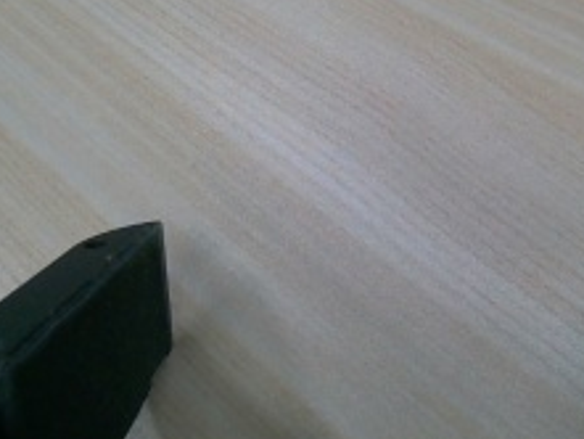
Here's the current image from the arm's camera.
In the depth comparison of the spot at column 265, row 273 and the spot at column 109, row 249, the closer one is the spot at column 109, row 249.
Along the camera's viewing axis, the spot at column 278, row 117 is 4.8 inches out.
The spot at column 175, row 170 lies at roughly 4.7 inches from the camera.
